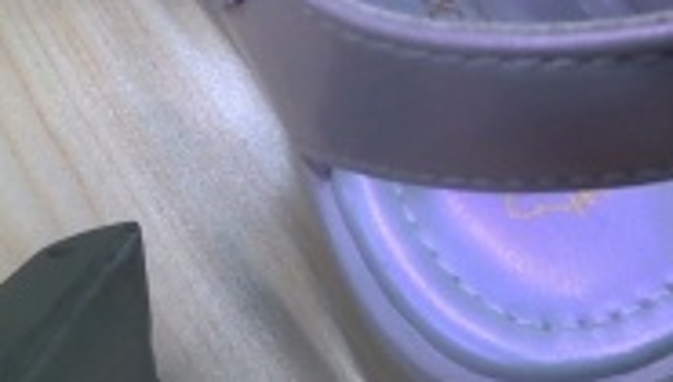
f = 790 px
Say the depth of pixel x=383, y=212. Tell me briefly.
Roughly 9.9 cm from the viewpoint.

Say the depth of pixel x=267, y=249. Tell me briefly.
Roughly 11.0 cm from the viewpoint.

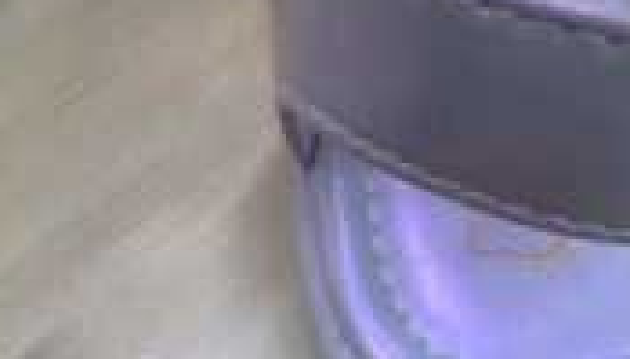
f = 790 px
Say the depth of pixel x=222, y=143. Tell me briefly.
Roughly 12.1 cm from the viewpoint.

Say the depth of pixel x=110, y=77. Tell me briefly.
Roughly 12.8 cm from the viewpoint.

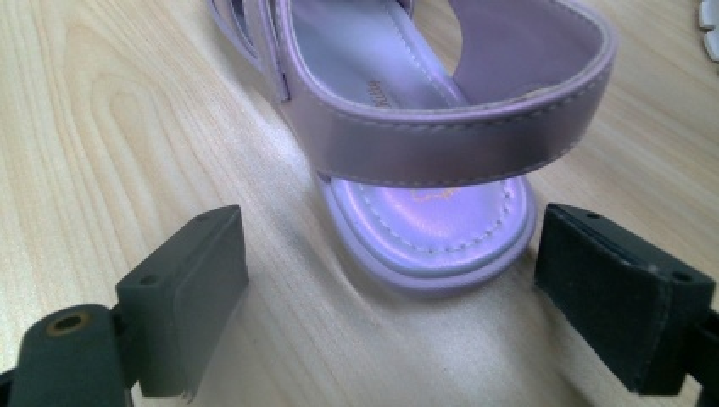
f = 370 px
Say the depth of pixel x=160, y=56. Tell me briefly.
Roughly 14.7 cm from the viewpoint.

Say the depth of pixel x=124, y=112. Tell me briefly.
Roughly 13.2 cm from the viewpoint.

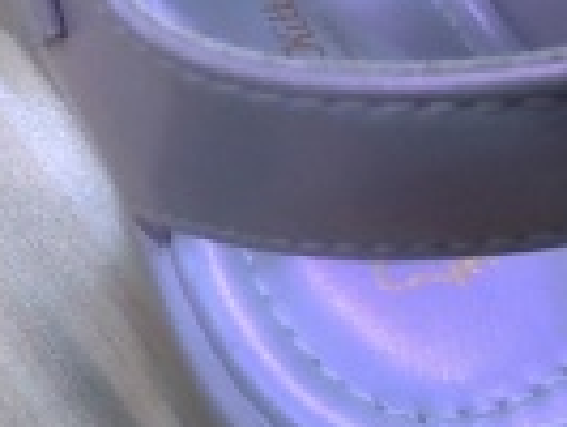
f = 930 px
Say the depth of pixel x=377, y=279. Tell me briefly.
Roughly 10.3 cm from the viewpoint.

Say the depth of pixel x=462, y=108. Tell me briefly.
Roughly 5.0 cm from the viewpoint.

